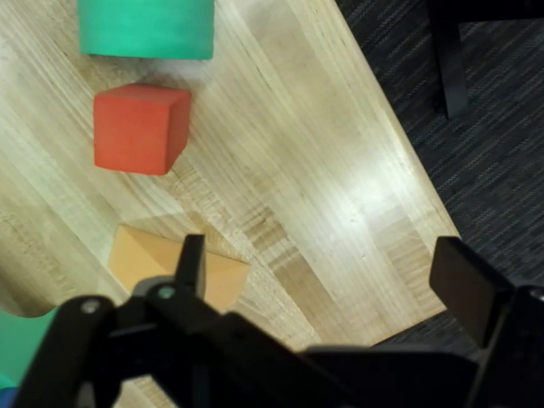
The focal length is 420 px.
The red block at pixel (132, 134) nearer to the lens than point (471, 90)?
1: No
2: Yes
2
Is the green half-round block at pixel (145, 28) more than 10 cm from where the picture was taken?
1: No
2: Yes
2
Which one is more in the foreground, the yellow-orange triangular block at pixel (143, 255) or point (413, 52)?
1: the yellow-orange triangular block at pixel (143, 255)
2: point (413, 52)
1
